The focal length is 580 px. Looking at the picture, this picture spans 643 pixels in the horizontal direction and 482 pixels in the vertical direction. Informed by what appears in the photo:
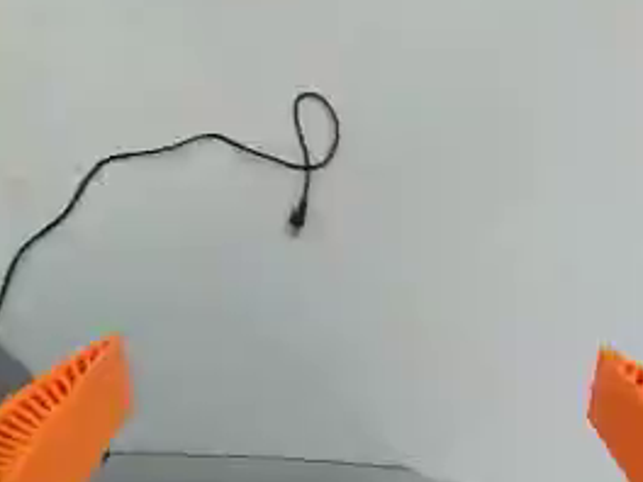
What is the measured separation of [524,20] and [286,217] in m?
0.705

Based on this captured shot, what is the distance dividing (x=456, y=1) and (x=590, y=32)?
1.023 feet

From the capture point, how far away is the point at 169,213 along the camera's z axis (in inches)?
41.61

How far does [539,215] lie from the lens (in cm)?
111.7

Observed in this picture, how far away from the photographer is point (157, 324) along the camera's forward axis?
3.262ft

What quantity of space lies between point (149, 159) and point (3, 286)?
0.317 meters

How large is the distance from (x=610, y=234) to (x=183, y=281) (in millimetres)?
818

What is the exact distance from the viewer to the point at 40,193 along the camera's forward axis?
1.054 meters

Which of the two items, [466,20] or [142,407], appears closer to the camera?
[142,407]

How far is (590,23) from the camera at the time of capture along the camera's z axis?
1.264 metres

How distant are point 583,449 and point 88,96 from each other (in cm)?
110.0

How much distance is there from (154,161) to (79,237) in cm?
18.5

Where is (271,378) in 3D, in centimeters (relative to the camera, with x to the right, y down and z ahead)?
(-7.8, 23.0, 97.9)

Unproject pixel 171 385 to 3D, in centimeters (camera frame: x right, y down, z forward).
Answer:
(-23.6, 23.4, 96.2)

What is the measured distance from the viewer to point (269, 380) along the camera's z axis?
0.978 m

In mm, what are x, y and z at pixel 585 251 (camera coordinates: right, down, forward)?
(520, 24, 1103)

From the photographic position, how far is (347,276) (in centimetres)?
104.9

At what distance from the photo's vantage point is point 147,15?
1179mm

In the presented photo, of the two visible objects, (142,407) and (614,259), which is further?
(614,259)

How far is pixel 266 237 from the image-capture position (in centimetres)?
105.6
